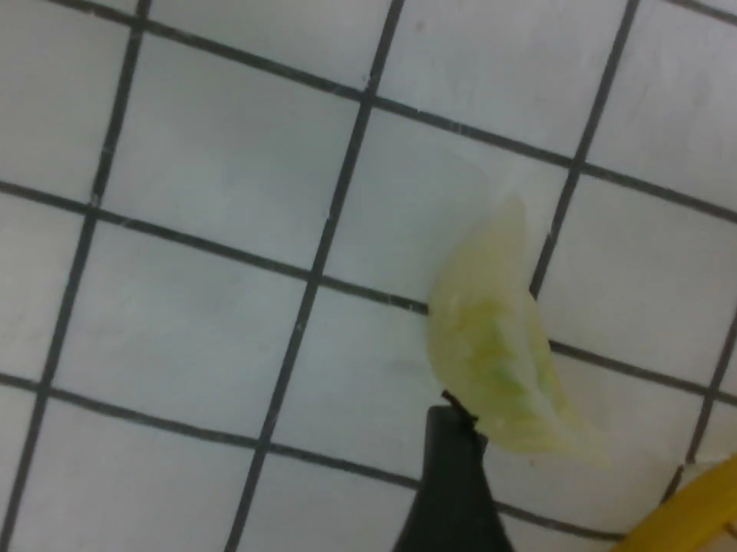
**Straight-line distance, the point at (74, 345) to the white tablecloth at (199, 152)? No need to be exact. Say it as you would aloud.**
five centimetres

**Straight-line distance, the point at (342, 474) to the pale-green dumpling at (497, 361)? No need to be exact. Say it as you would aloud.**
four centimetres

**Straight-line distance, the point at (526, 477) to the point at (683, 71)? No need to be exact. Say it as you would aloud.**
ten centimetres

**Straight-line distance, the point at (64, 333) to the point at (110, 324)? No need to be exact. Say it as you would aloud.**
one centimetre

